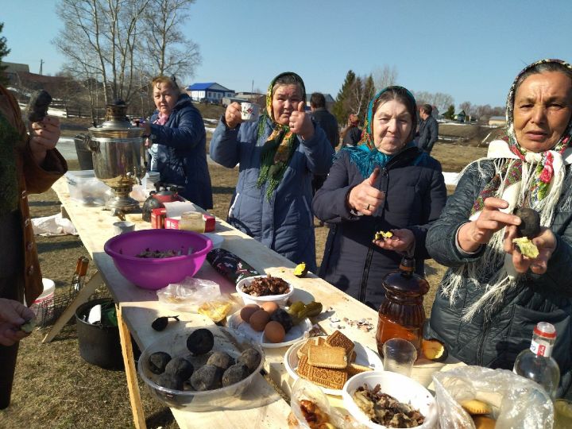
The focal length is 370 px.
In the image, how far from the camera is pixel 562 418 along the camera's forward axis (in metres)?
0.92

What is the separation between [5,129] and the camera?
3.47ft

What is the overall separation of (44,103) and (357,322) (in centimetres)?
162

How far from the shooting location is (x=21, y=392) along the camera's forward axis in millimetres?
2500

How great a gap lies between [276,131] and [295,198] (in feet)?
1.66

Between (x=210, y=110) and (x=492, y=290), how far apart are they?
34034 mm

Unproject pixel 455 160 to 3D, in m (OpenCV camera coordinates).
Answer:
(7.26, -2.33, 16.03)

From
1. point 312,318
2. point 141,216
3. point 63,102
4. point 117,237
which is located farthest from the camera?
point 63,102

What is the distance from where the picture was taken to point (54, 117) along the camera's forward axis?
1.68 metres

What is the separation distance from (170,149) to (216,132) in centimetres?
130

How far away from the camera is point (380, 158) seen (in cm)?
200

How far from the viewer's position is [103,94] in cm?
2384

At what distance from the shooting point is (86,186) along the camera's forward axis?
313 cm

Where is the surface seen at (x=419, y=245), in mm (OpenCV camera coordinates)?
(647, 148, 1811)

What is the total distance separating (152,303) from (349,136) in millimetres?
6559

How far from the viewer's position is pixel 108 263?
2025mm

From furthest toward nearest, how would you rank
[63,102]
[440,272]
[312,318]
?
[63,102] → [440,272] → [312,318]

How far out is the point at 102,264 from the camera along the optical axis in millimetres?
1992

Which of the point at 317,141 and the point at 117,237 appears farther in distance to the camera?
the point at 317,141

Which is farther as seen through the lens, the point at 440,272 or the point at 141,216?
the point at 440,272

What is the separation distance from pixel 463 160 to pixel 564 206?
649 inches

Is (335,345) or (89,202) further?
(89,202)

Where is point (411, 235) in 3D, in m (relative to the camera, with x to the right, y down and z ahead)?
(0.59, 0.10, 1.75)
